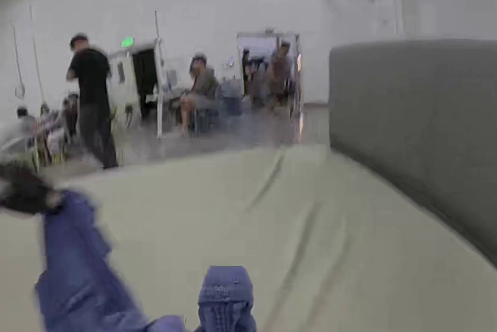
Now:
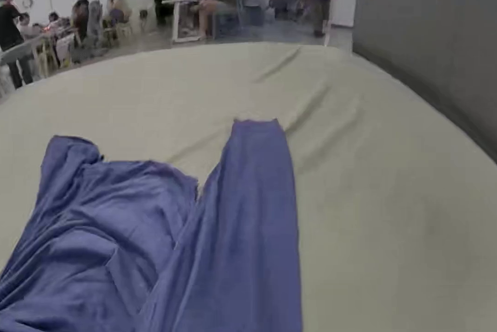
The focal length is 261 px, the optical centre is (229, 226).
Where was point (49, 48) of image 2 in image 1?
[40, 142]
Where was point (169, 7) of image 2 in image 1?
[153, 103]
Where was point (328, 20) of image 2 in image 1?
[299, 99]
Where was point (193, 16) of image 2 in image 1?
[175, 112]
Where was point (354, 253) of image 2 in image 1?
out of view
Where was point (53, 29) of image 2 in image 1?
[44, 123]
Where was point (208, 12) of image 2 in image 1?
[189, 108]
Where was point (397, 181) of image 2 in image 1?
[392, 314]
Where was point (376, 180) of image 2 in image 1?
[373, 319]
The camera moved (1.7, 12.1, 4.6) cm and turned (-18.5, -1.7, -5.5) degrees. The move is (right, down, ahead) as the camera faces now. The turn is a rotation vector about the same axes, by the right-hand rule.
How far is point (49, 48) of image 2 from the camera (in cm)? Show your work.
In image 1: (40, 142)
Lens distortion: too large to triangulate
Estimated depth ~ 321.3 cm
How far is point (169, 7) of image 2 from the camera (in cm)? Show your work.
In image 1: (153, 103)
Lens distortion: too large to triangulate
Estimated depth ~ 500.4 cm
